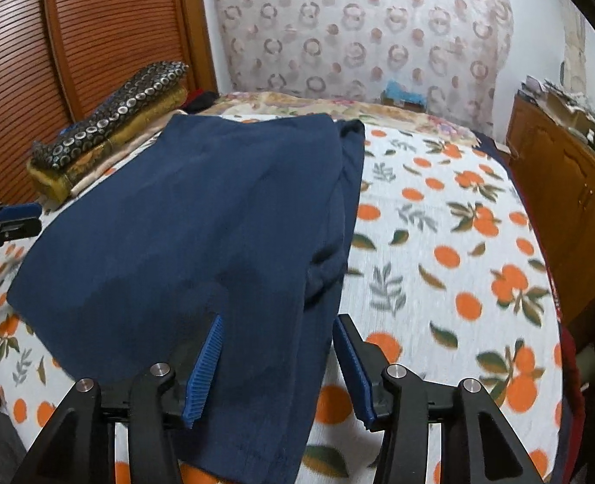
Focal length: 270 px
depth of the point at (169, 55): 935 millimetres
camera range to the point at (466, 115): 1523 millimetres
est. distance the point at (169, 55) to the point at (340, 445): 1442 millimetres
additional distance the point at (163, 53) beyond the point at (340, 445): 808 millimetres
